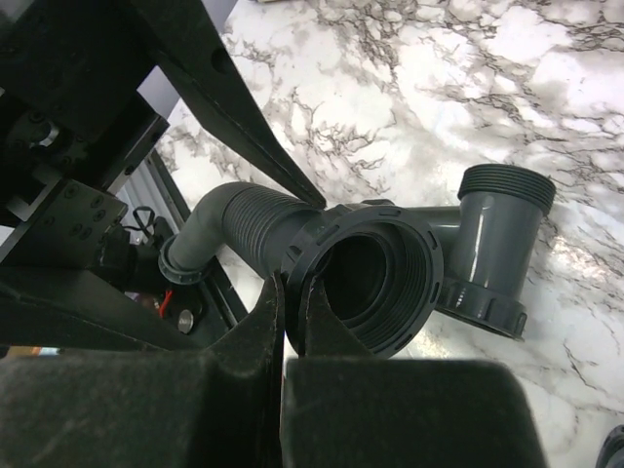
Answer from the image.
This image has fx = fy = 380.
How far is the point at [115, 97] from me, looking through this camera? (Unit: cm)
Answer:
roughly 14.0 centimetres
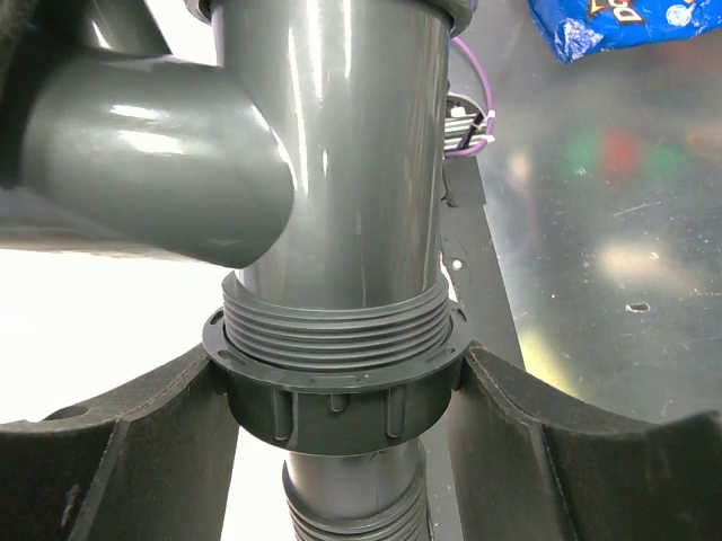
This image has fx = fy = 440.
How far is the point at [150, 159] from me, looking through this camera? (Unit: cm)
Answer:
roughly 8.0 centimetres
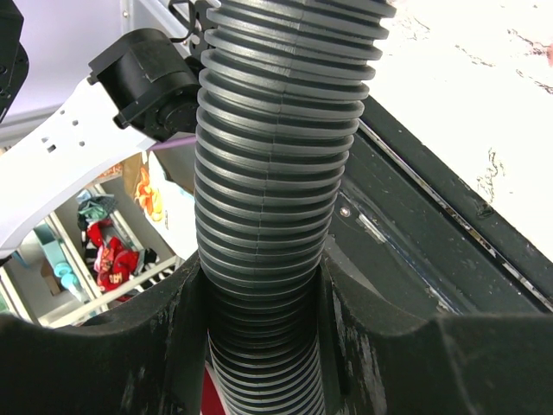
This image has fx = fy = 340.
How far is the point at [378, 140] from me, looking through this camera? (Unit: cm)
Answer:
roughly 29.6 centimetres
